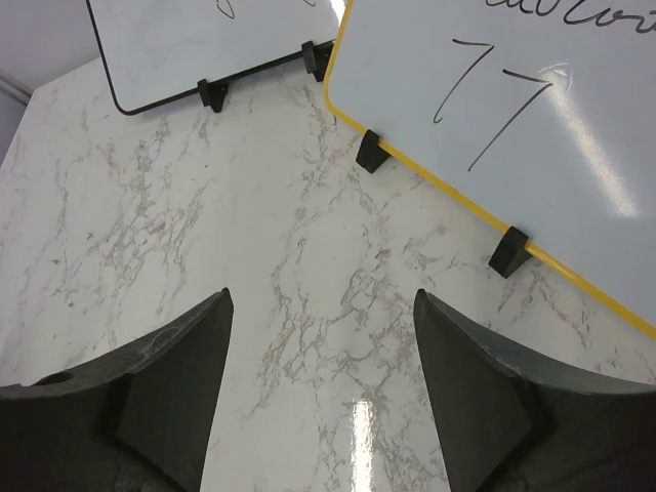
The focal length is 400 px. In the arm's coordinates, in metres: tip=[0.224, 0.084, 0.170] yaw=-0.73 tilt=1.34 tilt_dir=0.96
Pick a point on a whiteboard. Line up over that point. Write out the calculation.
Whiteboard: at (523, 110)
Where the gripper would land: (425, 366)
Offset right in the picture: about 0.093 m
Offset up in the picture: about 0.136 m
Picture right, in the arm's axes = (cos(yaw), sin(yaw)) = (cos(-0.73), sin(-0.73)) = (0.745, -0.667)
Picture up, in the arm's axes = (-sin(yaw), cos(yaw)) = (0.667, 0.745)
Move = offset right * picture right + offset up * picture up = 0.093 * (0.745, -0.667) + 0.136 * (0.667, 0.745) = (0.160, 0.039) m
Goal = tip + move = (0.224, 0.084) + (0.160, 0.039) = (0.384, 0.123) m
Length of the move = sqrt(0.160^2 + 0.039^2) = 0.165 m
Lined up before moving (within 0.02 m)? 0.165 >= 0.02, so no
